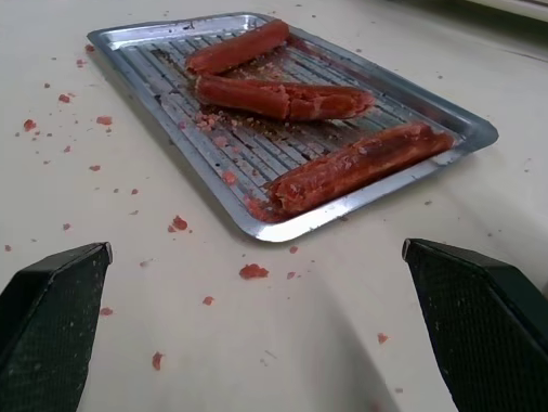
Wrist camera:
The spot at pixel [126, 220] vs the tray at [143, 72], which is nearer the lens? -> The spot at pixel [126, 220]
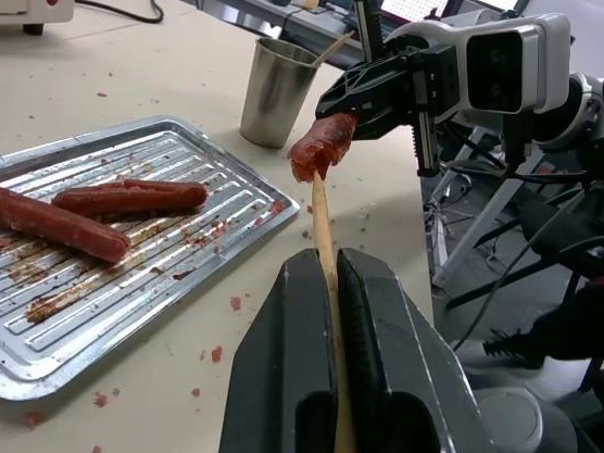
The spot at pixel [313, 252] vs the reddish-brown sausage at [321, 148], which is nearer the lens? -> The spot at pixel [313, 252]
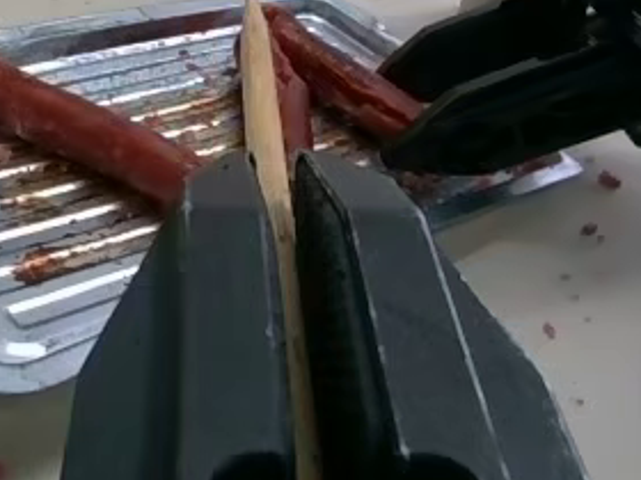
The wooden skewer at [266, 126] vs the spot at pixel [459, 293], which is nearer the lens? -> The spot at pixel [459, 293]
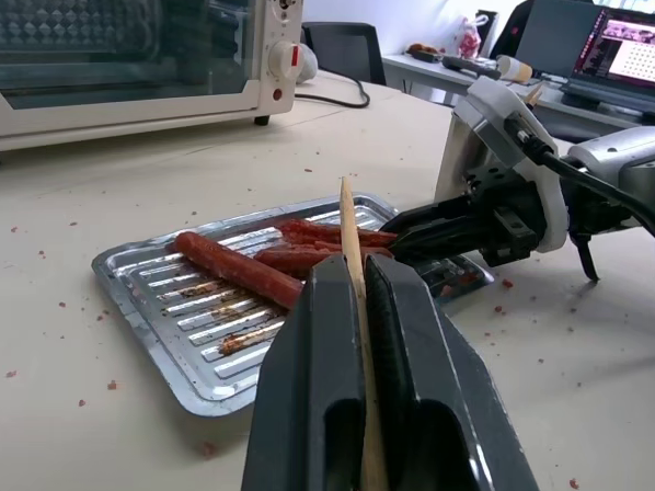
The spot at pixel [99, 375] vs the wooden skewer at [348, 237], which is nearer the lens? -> The wooden skewer at [348, 237]
